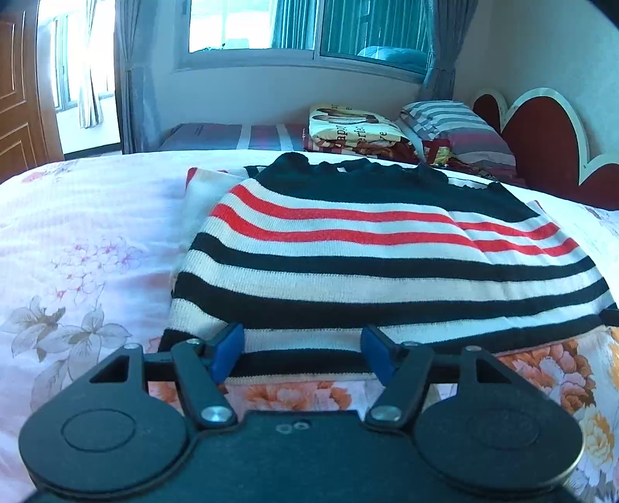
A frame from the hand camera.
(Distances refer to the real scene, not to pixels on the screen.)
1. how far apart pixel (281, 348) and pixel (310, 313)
2.8 cm
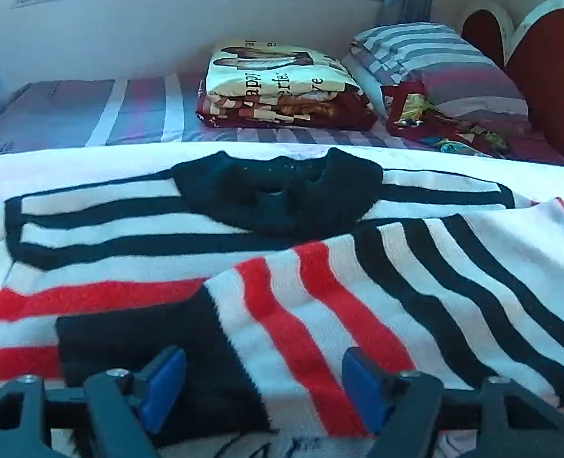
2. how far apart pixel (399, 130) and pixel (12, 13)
152.2 cm
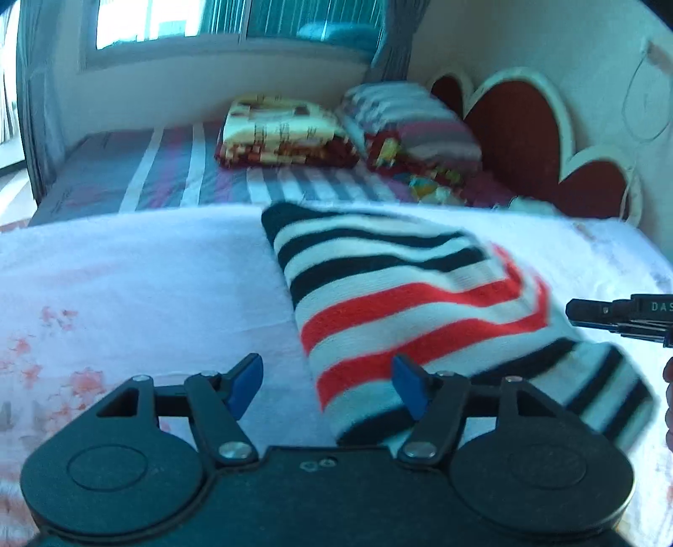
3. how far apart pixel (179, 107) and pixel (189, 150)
42.7 cm
